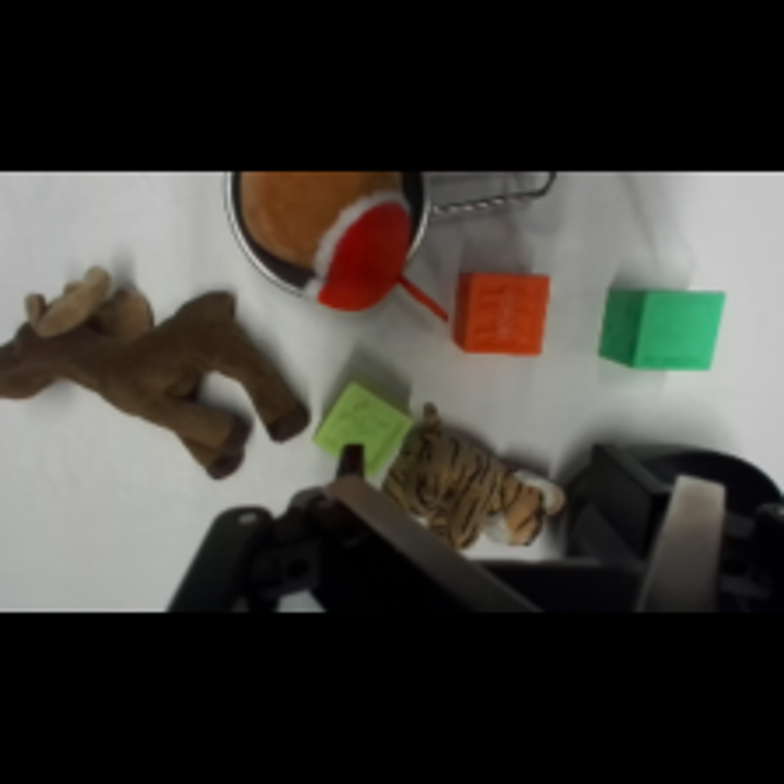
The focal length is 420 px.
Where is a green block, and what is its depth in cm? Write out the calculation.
Pixel: (663, 327)
Opposite edges: (659, 370), (663, 293)
Size in pixels = sqrt((663 - 659)^2 + (370 - 293)^2) = 77 px
True size ≈ 5.3 cm
Distance = focal length * true size / size in pixels = 420 * 5.3 / 77 = 28.9 cm
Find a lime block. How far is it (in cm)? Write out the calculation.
Pixel: (362, 421)
Opposite edges: (331, 411), (397, 451)
Size in pixels = sqrt((397 - 331)^2 + (451 - 411)^2) = 77 px
True size ≈ 5.7 cm
Distance = focal length * true size / size in pixels = 420 * 5.7 / 77 = 31.1 cm
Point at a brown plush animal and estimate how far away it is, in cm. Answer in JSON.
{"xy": [148, 358], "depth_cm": 29.5}
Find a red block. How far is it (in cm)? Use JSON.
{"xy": [502, 313], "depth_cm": 29.0}
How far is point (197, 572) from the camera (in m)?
0.08
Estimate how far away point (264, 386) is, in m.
0.31
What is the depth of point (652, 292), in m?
0.29
